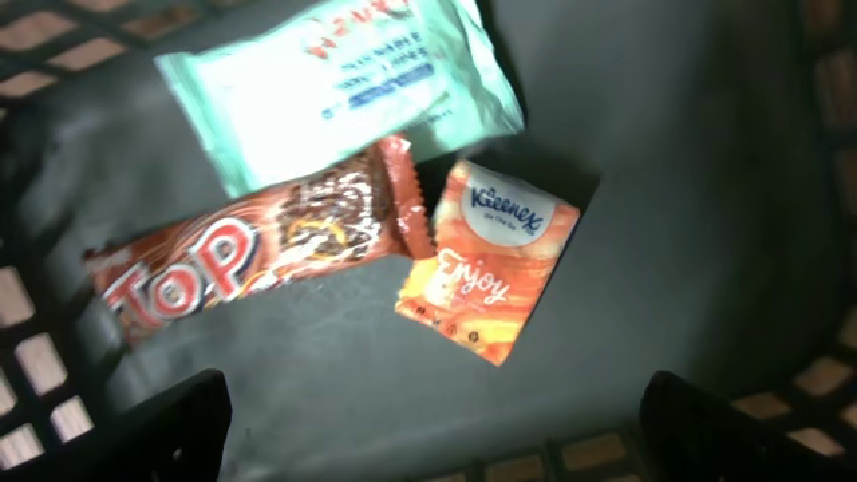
For a straight-on approach to the pale green wipes packet near (370, 68), what lateral and vertical repositioning does the gripper need first? -> left 2.3 cm, up 5.8 cm
quick check: the orange packet near (504, 225) left or right of the tool tip -> right
How far ahead, along the approach direction, is the pale green wipes packet near (370, 68) from the gripper fingers? -> approximately 11.1 cm
Tell me whether the orange packet near (504, 225) is above or below the gripper axis in the wrist view, and how far. -> up 0.2 cm
In the direction the gripper is pointing, how far off is the orange packet near (504, 225)? -> approximately 8.7 cm
